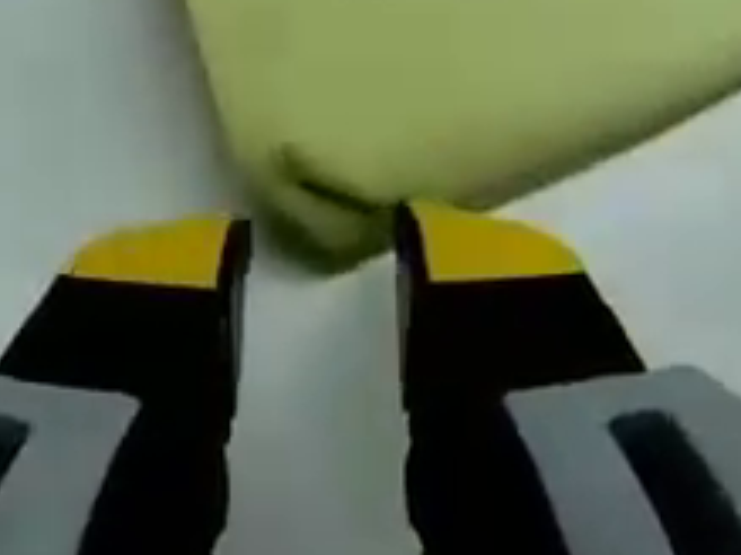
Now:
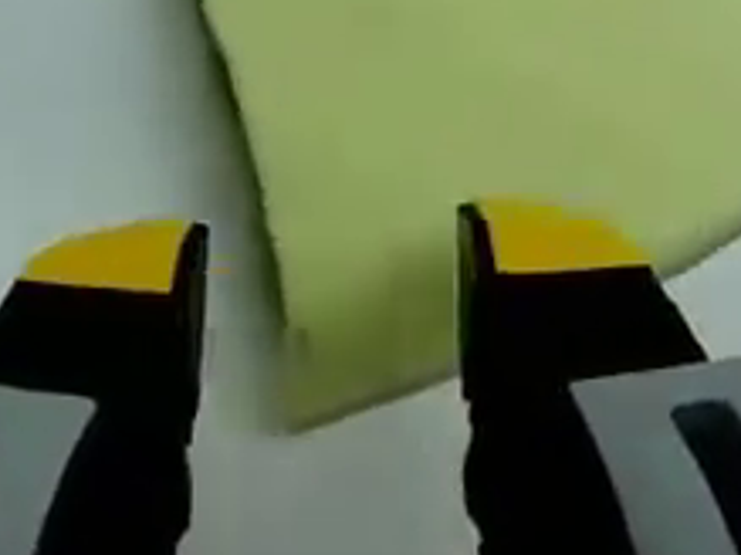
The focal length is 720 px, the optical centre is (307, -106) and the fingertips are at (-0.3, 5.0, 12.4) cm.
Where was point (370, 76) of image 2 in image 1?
out of view
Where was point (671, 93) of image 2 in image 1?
out of view
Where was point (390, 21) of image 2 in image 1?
out of view
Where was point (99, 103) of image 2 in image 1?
[75, 46]
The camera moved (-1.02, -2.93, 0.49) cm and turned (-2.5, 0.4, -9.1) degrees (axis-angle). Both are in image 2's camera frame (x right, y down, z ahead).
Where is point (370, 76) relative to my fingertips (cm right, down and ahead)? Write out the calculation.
Same point in image 1: out of view, so can't triangulate
Depth by eye ≈ 17.0 cm
Right of the camera = (x − centre x) × depth ÷ focal length = (370 − 307) × 17.0 ÷ 720 = 1.5 cm
Down from the camera = (y − centre y) × depth ÷ focal length = (76 − (-106)) × 17.0 ÷ 720 = 4.3 cm
Offset = (right, down, depth) − fingertips = (1.5, 4.3, 17.0) − (-0.3, 5.0, 12.4) = (1.8, -0.7, 4.6) cm
Between the fingers? no
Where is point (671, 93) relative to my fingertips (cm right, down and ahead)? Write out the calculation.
Same point in image 1: out of view, so can't triangulate
Depth by eye ≈ 19.4 cm
Right of the camera ≈ 11.2 cm
Down from the camera ≈ 6.1 cm
Offset = (right, down, depth) − fingertips = (11.2, 6.1, 19.4) − (-0.3, 5.0, 12.4) = (11.5, 1.1, 7.0) cm
Between the fingers? no
